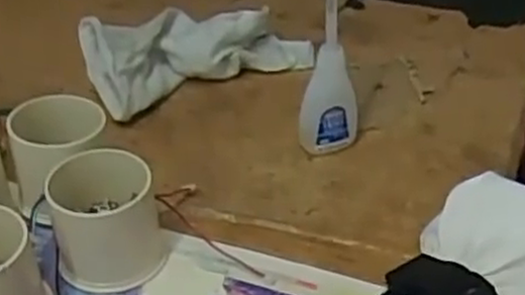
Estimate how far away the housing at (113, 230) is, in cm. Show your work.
Edges: (90, 149), (121, 292)
Real size ≈ 7.3 cm
Size in pixels = sqrt((121 - 90)^2 + (292 - 149)^2) = 146 px
Focal length ≈ 760 px
Distance = focal length * real size / size in pixels = 760 * 7.3 / 146 = 38.0 cm
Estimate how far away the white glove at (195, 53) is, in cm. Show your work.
Edges: (102, 102), (311, 42)
Real size ≈ 14.8 cm
Size in pixels = sqrt((311 - 102)^2 + (102 - 42)^2) = 217 px
Distance = focal length * real size / size in pixels = 760 * 14.8 / 217 = 51.8 cm
